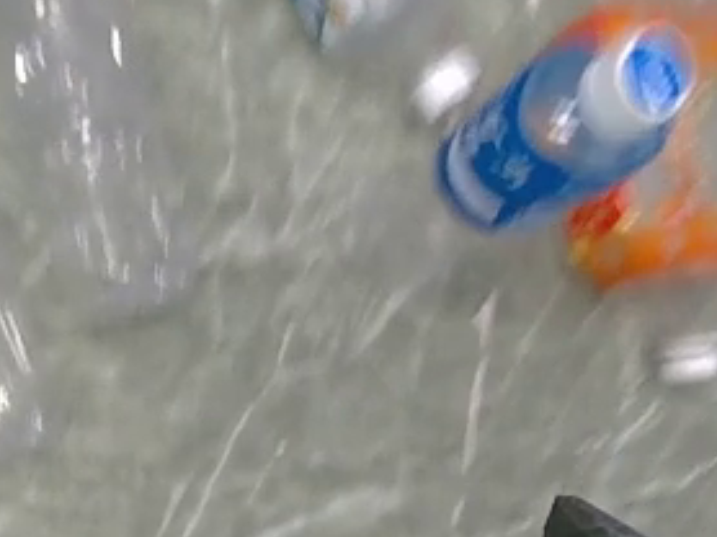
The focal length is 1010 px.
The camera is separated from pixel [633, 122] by 0.361m.
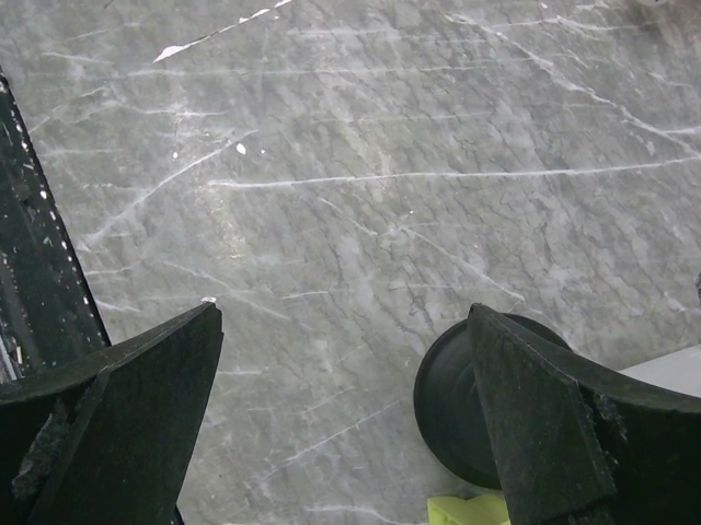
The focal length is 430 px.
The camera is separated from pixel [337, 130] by 0.292m.
